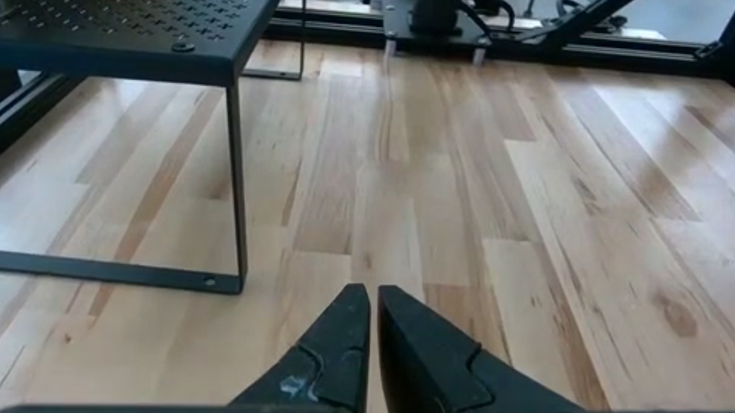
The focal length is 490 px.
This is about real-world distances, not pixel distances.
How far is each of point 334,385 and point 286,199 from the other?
0.983 feet

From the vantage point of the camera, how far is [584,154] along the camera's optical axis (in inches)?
17.99

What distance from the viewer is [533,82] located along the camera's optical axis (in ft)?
1.907

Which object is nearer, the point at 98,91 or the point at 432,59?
the point at 98,91

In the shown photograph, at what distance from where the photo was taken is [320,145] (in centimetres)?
42.3

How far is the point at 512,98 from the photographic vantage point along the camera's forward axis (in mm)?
541

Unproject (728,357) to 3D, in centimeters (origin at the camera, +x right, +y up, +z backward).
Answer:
(20.2, -8.5, -28.2)

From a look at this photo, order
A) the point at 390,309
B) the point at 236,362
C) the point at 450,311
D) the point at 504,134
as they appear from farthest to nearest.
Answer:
the point at 504,134 > the point at 450,311 > the point at 236,362 > the point at 390,309

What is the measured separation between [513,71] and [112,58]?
500 mm

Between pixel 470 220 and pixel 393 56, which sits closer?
pixel 470 220

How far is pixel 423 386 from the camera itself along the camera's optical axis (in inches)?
2.81

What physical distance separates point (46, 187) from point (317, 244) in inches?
7.98

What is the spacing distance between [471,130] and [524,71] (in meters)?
0.184

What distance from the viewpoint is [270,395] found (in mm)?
59

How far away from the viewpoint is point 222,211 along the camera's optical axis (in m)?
0.336

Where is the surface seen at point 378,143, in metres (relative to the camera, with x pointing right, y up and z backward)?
(0.008, 0.054, -0.432)

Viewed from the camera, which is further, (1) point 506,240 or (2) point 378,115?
(2) point 378,115

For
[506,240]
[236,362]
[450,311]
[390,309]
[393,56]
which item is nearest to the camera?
[390,309]

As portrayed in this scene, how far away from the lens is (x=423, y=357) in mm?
71

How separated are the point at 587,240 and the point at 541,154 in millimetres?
118

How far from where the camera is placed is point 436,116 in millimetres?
487

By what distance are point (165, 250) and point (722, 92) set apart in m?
0.651

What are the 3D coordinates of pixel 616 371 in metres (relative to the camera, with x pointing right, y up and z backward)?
(0.132, -0.088, -0.265)
